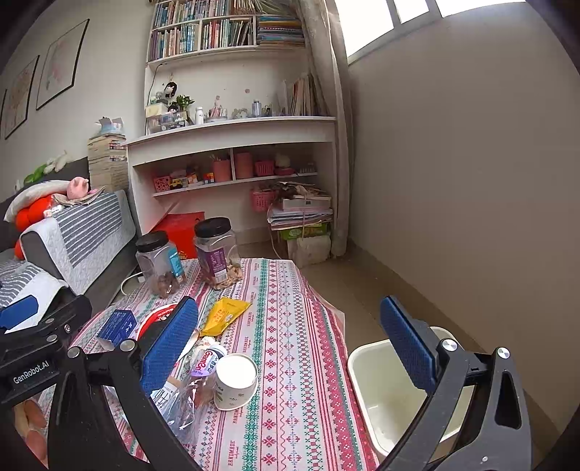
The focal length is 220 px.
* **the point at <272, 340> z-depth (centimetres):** 38.5
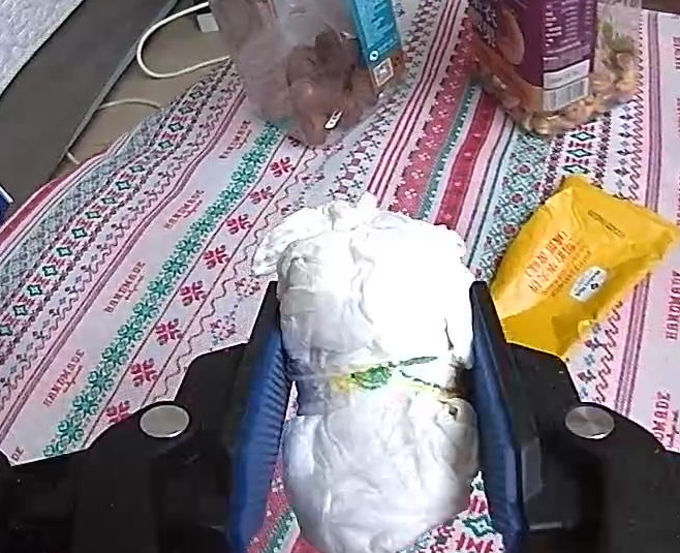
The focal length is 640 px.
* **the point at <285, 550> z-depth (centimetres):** 27.7
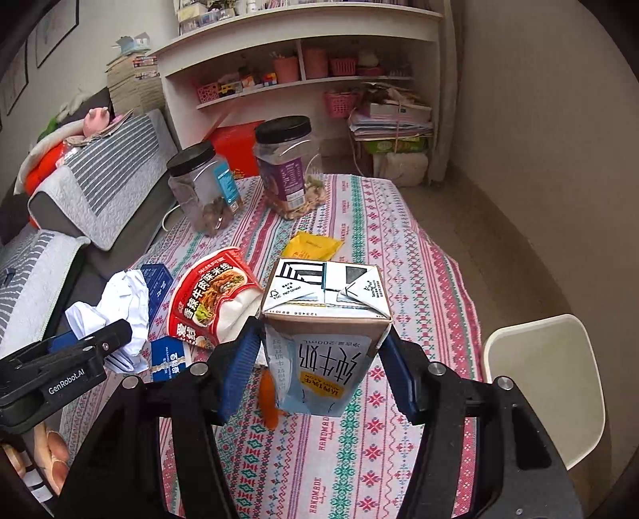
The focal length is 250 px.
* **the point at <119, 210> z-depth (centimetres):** 62.8
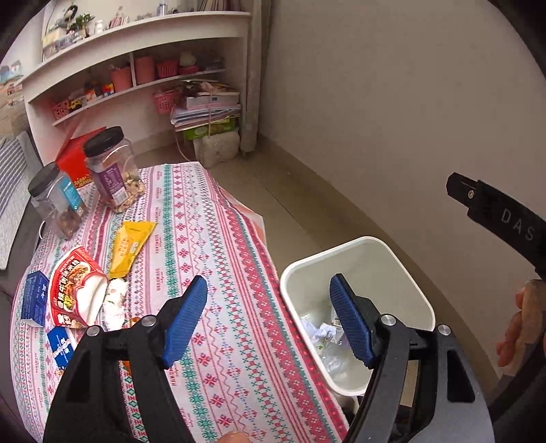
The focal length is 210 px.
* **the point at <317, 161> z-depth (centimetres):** 79.4
